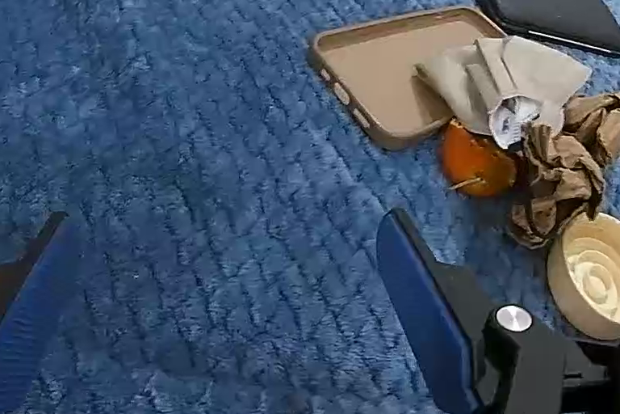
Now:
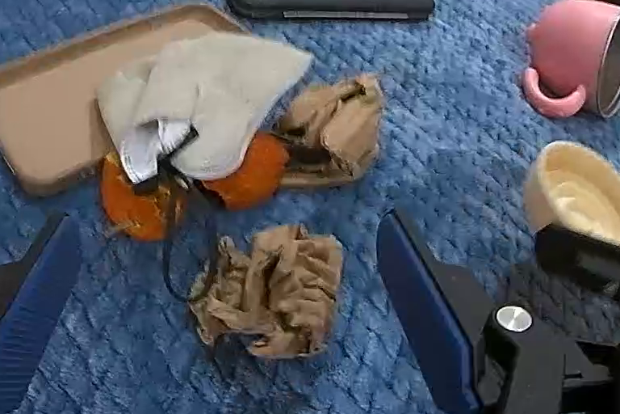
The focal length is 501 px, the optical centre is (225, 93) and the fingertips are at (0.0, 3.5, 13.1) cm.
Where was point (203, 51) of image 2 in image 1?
[513, 49]
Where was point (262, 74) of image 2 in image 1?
[557, 77]
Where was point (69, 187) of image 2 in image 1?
[410, 145]
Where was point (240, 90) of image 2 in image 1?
[542, 87]
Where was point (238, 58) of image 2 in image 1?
[538, 61]
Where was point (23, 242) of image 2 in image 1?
[387, 188]
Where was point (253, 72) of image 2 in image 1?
[550, 74]
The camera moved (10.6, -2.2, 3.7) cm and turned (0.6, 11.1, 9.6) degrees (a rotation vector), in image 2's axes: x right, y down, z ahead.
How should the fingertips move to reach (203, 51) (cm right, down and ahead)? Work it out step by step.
In image 1: (513, 49)
Lens distortion: too large to triangulate
Depth ≈ 21.2 cm
Right of the camera = (x − centre x) × depth ÷ focal length = (203 − 225) × 21.2 ÷ 501 = -0.9 cm
Down from the camera = (y − centre y) × depth ÷ focal length = (51 − 93) × 21.2 ÷ 501 = -1.8 cm
From the fingertips = (right, down, depth) − fingertips = (-0.9, -1.8, 21.2) − (0.0, 3.5, 13.1) = (-0.9, -5.3, 8.1) cm
Is that point where the fingertips would close? no
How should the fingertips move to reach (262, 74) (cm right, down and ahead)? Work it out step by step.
In image 1: (557, 77)
Lens distortion: too large to triangulate
Depth ≈ 20.3 cm
Right of the camera = (x − centre x) × depth ÷ focal length = (262 − 225) × 20.3 ÷ 501 = 1.5 cm
Down from the camera = (y − centre y) × depth ÷ focal length = (74 − 93) × 20.3 ÷ 501 = -0.8 cm
From the fingertips = (right, down, depth) − fingertips = (1.5, -0.8, 20.3) − (0.0, 3.5, 13.1) = (1.5, -4.3, 7.2) cm
Is that point where the fingertips would close? no
